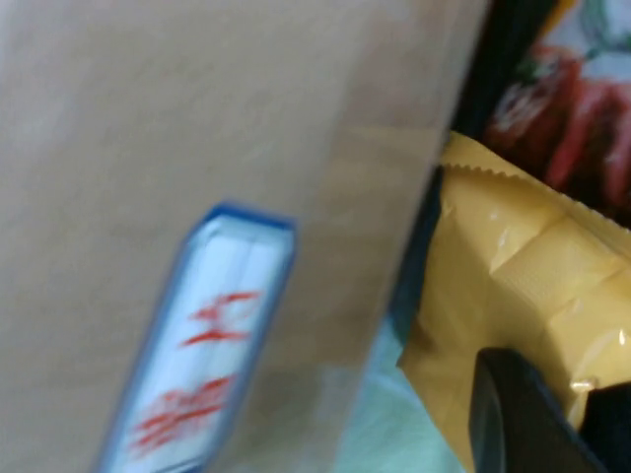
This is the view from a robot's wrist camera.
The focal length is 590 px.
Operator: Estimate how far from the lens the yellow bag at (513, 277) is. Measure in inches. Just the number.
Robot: 4.4
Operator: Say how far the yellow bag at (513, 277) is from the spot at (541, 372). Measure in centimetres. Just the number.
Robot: 1.8
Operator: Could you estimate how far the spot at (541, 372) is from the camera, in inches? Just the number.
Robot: 4.2
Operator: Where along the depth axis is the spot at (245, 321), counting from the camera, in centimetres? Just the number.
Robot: 9.6
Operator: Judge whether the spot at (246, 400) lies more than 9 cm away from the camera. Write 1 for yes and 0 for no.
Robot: 1
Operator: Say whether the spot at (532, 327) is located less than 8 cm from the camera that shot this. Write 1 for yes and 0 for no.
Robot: 0
